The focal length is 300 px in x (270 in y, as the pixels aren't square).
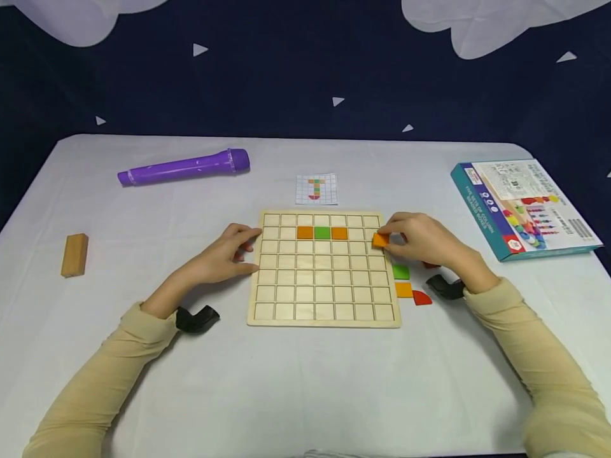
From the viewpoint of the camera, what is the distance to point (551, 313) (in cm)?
45.5

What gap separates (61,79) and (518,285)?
829 mm

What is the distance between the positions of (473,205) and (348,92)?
33.2 cm

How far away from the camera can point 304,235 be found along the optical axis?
505 mm

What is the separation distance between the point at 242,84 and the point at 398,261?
0.44 metres

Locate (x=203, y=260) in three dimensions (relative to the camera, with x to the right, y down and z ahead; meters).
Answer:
(-0.136, 0.047, 0.401)

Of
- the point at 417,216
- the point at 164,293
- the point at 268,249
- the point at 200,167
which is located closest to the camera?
the point at 164,293

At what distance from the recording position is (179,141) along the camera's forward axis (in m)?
0.63

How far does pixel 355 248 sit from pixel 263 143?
1.056 ft

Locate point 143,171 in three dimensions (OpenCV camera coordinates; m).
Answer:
(-0.289, -0.114, 0.535)

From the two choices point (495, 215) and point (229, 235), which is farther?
point (495, 215)

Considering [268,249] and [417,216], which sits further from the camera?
[268,249]

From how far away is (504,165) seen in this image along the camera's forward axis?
590 millimetres

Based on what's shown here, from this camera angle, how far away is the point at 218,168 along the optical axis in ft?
1.82

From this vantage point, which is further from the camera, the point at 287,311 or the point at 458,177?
the point at 458,177

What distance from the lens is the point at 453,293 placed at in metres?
0.42

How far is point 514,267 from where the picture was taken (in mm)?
493

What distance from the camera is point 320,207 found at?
0.55m

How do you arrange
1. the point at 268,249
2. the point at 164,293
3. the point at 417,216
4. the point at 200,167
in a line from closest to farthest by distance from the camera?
1. the point at 164,293
2. the point at 417,216
3. the point at 268,249
4. the point at 200,167

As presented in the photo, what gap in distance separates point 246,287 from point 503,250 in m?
0.42

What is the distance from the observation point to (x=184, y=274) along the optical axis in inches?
15.15

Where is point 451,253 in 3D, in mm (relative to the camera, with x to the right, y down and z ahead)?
(189, 36, 387)

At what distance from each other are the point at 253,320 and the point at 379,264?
0.22m
